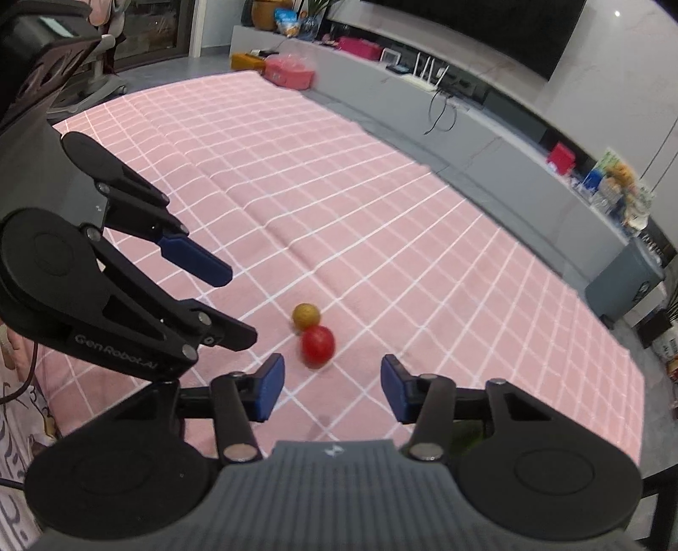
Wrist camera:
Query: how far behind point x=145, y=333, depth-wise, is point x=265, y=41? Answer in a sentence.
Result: Point x=265, y=41 sits 65.4 in further back.
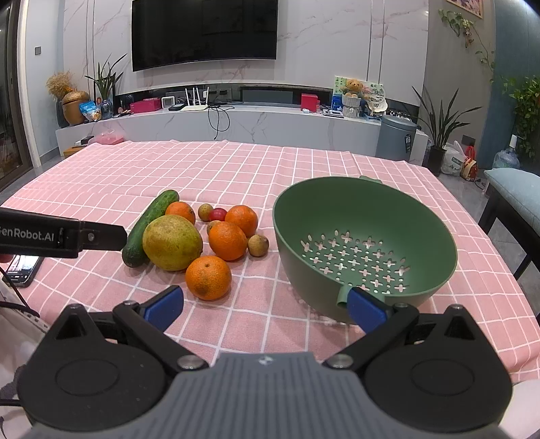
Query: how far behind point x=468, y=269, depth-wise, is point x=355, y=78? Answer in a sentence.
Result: Point x=355, y=78 sits 53.0 in further back.
